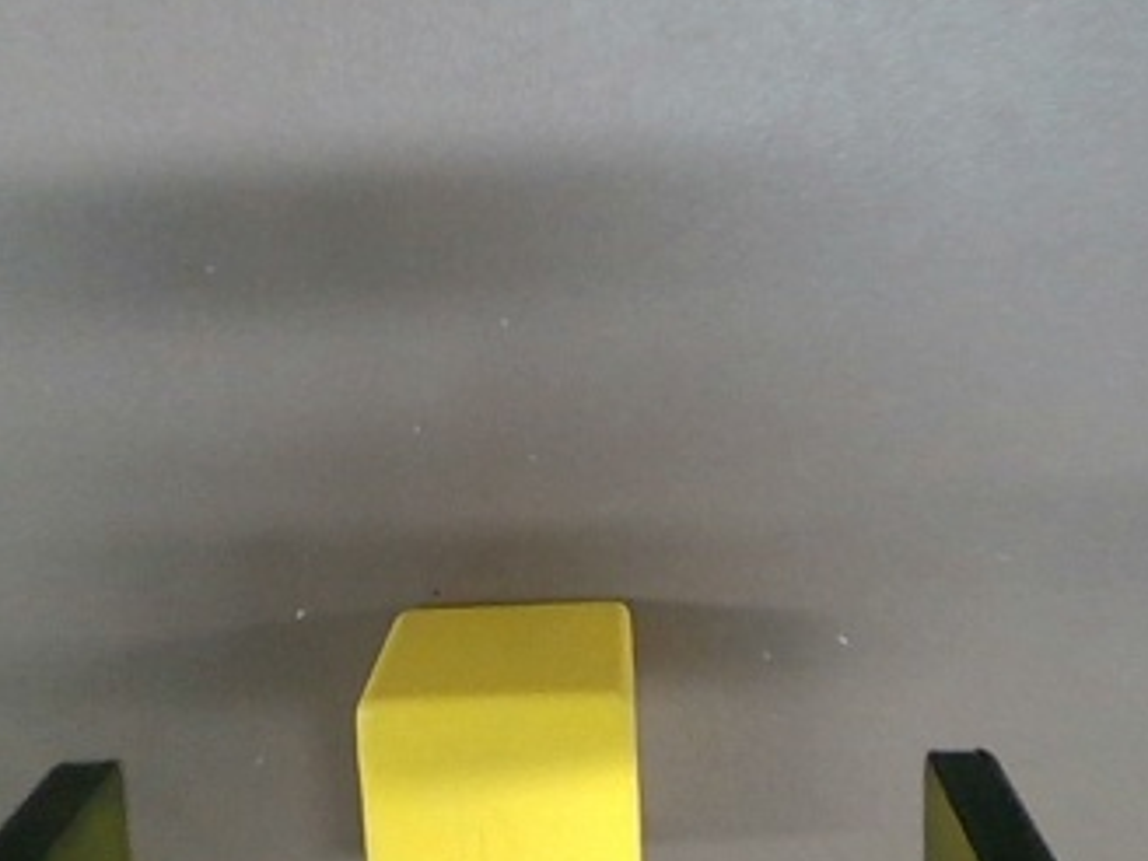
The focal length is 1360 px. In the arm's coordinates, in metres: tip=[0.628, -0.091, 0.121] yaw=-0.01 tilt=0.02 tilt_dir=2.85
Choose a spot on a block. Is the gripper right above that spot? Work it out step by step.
Block: at (509, 778)
Spot straight below the gripper: (571, 510)
Offset right in the picture: about -0.011 m
Offset up in the picture: about -0.040 m
Picture right, in the arm's axes = (cos(yaw), sin(yaw)) = (cos(-0.01), sin(-0.01)) = (1.000, -0.010)
Picture up, in the arm's axes = (-sin(yaw), cos(yaw)) = (0.010, 1.000)
Move = offset right * picture right + offset up * picture up = -0.011 * (1.000, -0.010) + (-0.040) * (0.010, 1.000) = (-0.011, -0.040) m
Goal = tip + move = (0.628, -0.091) + (-0.011, -0.040) = (0.617, -0.131) m
Length of the move = sqrt((-0.011)^2 + (-0.040)^2) = 0.041 m
Lined up (within 0.02 m)? 0.041 >= 0.02, so no
